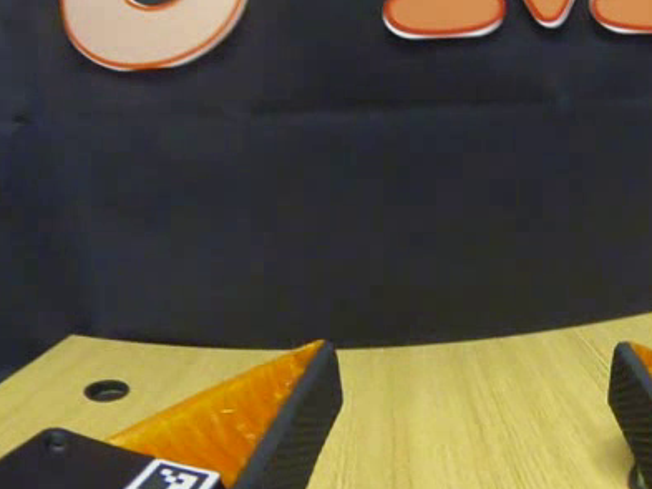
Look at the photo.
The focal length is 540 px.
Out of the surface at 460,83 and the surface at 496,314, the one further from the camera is the surface at 496,314.
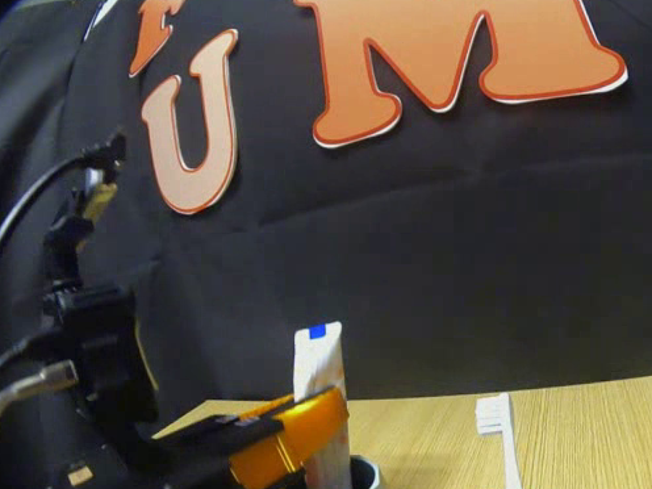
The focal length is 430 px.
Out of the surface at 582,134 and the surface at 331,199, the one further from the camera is the surface at 331,199.
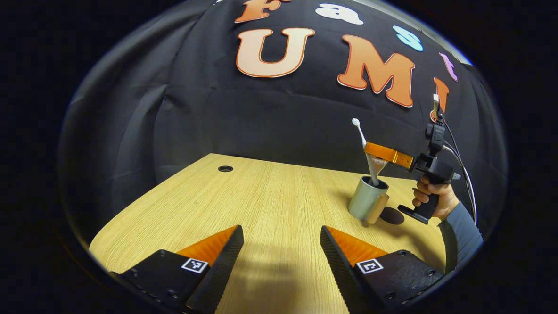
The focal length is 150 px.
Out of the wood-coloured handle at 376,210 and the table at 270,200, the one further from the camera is the table.
